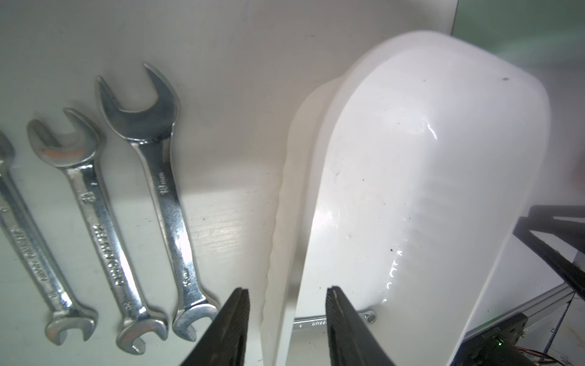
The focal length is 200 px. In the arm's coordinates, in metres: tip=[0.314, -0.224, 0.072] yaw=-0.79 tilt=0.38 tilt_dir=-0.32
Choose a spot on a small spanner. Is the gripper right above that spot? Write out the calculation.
Small spanner: pixel (72, 315)
Where the gripper would land: (289, 294)
Gap right in the image ~ -0.120 m
Gap up in the image ~ -0.034 m
Image right, in the arm's axes = (cos(yaw), sin(yaw)) = (cos(-0.79), sin(-0.79)) = (0.704, -0.710)
Image up, in the arm's axes = (-sin(yaw), cos(yaw)) = (0.710, 0.704)
Move = gap right * image right + gap up * image up = -0.120 * (0.704, -0.710) + (-0.034) * (0.710, 0.704) = (-0.109, 0.061) m
Target = tip + move = (0.314, -0.224) + (-0.109, 0.061) = (0.205, -0.163) m
Length of the move = sqrt((-0.109)**2 + 0.061**2) = 0.125 m
Lined up (within 0.02 m)? 0.125 >= 0.02, so no
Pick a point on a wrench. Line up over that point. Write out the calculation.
Wrench: pixel (74, 158)
Where the gripper would land: (289, 294)
Gap right in the image ~ -0.095 m
Gap up in the image ~ 0.056 m
Image right, in the arm's axes = (cos(yaw), sin(yaw)) = (cos(-0.79), sin(-0.79)) = (0.704, -0.710)
Image up, in the arm's axes = (-sin(yaw), cos(yaw)) = (0.710, 0.704)
Move = gap right * image right + gap up * image up = -0.095 * (0.704, -0.710) + 0.056 * (0.710, 0.704) = (-0.027, 0.107) m
Target = tip + move = (0.314, -0.224) + (-0.027, 0.107) = (0.287, -0.117) m
Length of the move = sqrt((-0.027)**2 + 0.107**2) = 0.110 m
Already lined up (within 0.02 m)? 0.110 >= 0.02, so no
